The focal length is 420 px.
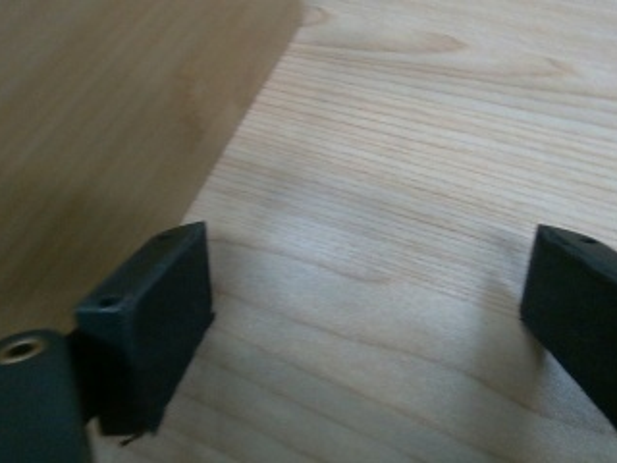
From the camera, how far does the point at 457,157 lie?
12.2cm

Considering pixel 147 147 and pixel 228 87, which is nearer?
pixel 147 147

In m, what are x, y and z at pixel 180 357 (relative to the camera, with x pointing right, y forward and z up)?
(-0.023, 0.077, -0.023)

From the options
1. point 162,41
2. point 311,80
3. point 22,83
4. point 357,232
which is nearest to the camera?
point 22,83

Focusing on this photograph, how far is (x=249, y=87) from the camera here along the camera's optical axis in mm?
130

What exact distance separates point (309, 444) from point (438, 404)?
0.096 ft

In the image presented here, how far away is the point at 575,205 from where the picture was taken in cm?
11.2

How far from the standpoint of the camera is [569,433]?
0.087m

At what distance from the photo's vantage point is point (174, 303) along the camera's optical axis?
7.4cm

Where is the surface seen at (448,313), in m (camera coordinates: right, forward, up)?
(0.034, 0.100, -0.020)

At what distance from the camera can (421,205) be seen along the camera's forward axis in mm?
115

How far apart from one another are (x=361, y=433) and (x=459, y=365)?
2.7 cm

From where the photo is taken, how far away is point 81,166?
0.264ft

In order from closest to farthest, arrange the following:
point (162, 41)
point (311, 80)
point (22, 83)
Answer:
point (22, 83), point (162, 41), point (311, 80)

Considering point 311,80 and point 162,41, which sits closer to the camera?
point 162,41

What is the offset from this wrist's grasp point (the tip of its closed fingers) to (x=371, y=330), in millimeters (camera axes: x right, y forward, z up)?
(2, -13, -17)

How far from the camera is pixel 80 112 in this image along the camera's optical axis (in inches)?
2.99

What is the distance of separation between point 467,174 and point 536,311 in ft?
0.155

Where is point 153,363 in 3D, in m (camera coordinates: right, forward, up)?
(-0.024, 0.067, -0.021)

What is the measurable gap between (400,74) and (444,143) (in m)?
0.031

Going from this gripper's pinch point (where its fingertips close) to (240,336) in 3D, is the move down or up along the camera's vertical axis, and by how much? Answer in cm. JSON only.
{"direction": "down", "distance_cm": 1.8}

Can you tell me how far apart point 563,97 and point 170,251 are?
5.07 inches

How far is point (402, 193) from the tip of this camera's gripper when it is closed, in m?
0.022

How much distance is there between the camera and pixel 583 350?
7.1 centimetres

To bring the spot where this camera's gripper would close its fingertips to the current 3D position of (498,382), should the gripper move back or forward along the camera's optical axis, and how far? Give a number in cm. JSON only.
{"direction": "back", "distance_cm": 2.0}

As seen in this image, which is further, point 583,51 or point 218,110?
point 583,51

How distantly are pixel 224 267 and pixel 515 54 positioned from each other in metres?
0.121
